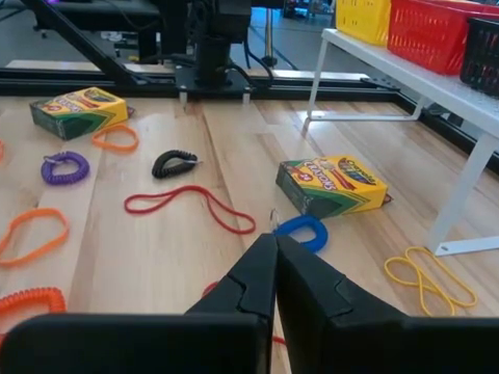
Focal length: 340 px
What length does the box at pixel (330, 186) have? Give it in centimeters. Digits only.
10.8
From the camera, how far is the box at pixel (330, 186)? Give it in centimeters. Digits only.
34.6
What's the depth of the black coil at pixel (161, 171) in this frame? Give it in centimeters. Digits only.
37.3
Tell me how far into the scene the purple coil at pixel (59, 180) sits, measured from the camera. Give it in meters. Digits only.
0.344
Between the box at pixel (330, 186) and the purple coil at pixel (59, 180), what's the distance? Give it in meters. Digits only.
0.277
